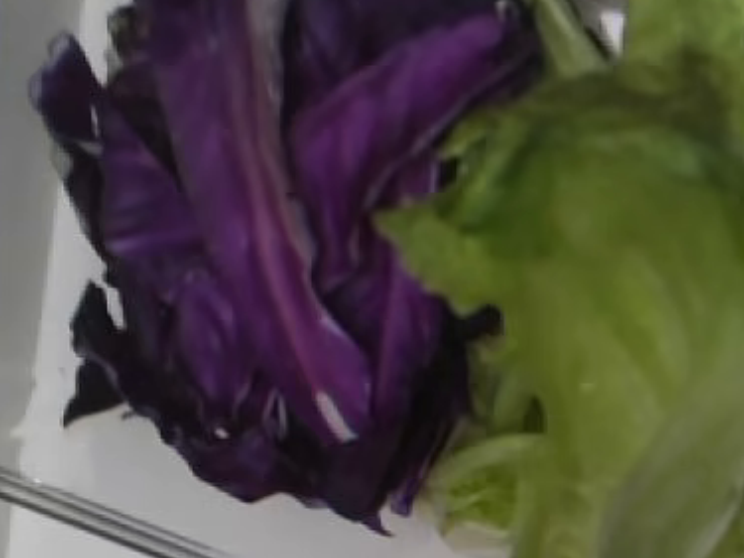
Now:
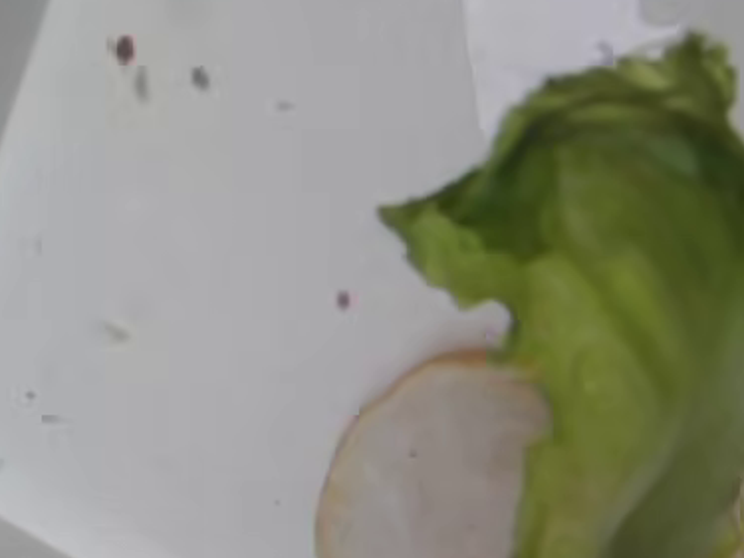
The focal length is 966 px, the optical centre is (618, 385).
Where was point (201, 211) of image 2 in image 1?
out of view
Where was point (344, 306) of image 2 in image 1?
out of view
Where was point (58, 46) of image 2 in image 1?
out of view
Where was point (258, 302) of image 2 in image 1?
out of view
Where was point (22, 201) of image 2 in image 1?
out of view
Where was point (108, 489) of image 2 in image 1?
out of view
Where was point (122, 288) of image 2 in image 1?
out of view
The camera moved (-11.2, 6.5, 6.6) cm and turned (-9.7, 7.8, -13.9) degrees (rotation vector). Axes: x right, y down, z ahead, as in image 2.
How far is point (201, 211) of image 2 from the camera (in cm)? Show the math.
Same point in image 1: out of view, so can't triangulate
Depth ≈ 20.0 cm
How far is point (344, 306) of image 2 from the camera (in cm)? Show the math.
Same point in image 1: out of view, so can't triangulate
Depth ≈ 20.3 cm
